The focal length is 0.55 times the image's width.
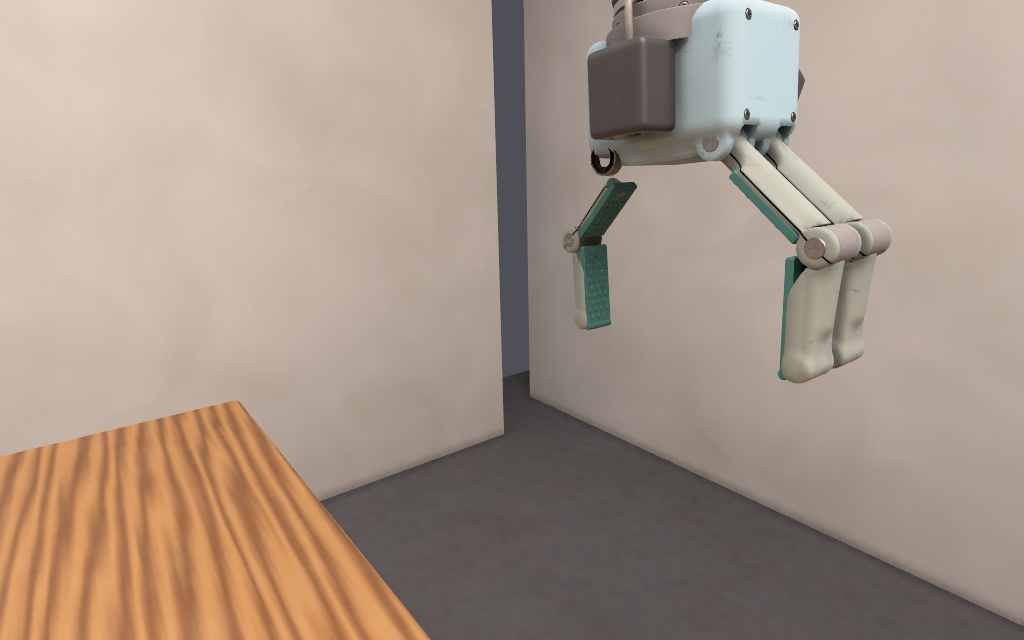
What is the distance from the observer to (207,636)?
484 mm

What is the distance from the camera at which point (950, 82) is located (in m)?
1.329

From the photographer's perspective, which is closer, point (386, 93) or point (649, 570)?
point (649, 570)

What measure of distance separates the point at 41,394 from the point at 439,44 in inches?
61.33

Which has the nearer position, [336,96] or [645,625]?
[645,625]

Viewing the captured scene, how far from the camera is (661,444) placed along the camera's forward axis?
2.232m

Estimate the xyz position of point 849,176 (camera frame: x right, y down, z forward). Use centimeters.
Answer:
(90.5, -38.5, 153.3)

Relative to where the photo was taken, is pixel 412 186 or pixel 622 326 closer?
pixel 412 186

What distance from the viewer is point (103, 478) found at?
0.740 meters

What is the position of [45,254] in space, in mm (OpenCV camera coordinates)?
(-1157, -162, 1419)

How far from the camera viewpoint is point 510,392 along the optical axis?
292.5cm

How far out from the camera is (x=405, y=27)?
6.113 ft

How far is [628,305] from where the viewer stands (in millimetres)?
2241

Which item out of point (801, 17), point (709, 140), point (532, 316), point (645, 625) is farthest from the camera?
point (532, 316)

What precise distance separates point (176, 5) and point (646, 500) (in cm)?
201.5

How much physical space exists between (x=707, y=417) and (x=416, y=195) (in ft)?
4.249

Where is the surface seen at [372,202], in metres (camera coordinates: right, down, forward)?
(-0.466, -0.392, 1.909)

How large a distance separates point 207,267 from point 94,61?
0.561m

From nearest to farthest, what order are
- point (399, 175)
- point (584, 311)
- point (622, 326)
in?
point (584, 311)
point (399, 175)
point (622, 326)

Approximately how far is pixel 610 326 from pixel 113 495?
187.4cm

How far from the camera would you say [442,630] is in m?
1.431

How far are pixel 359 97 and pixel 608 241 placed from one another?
1053 mm

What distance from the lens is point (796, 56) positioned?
0.778 feet
